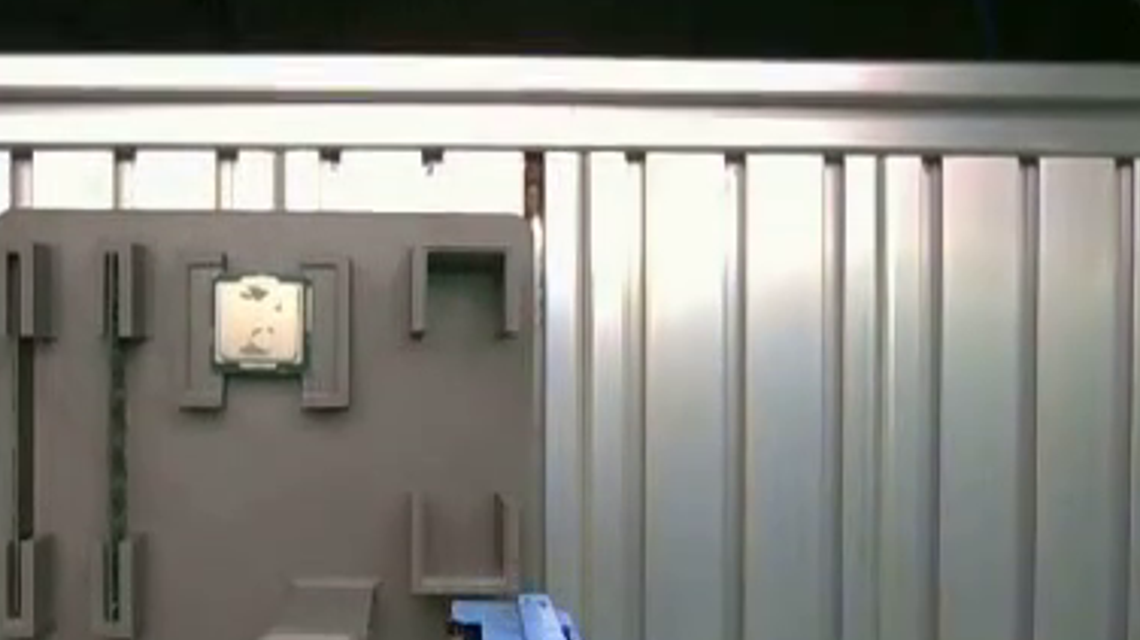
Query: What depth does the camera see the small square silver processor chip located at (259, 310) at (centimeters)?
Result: 45 centimeters
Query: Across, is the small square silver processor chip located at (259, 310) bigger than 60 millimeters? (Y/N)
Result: N
